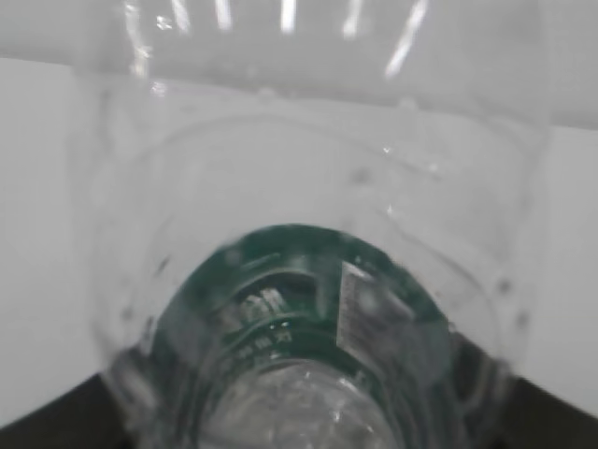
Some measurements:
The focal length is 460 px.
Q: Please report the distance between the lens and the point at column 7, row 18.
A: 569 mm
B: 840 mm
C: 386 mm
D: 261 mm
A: C
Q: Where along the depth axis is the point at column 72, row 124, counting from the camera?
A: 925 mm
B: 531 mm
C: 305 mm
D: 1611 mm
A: C
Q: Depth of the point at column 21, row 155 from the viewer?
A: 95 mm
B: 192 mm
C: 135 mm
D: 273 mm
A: D
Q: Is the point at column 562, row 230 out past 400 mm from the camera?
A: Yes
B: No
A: B
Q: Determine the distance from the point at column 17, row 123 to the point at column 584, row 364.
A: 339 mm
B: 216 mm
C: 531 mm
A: A
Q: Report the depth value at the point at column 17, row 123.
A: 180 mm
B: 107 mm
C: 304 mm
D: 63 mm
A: C
